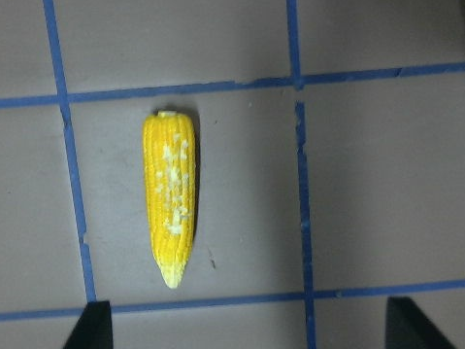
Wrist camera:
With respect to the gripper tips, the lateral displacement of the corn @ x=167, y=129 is 5 cm left.
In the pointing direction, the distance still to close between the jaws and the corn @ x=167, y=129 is 27 cm.
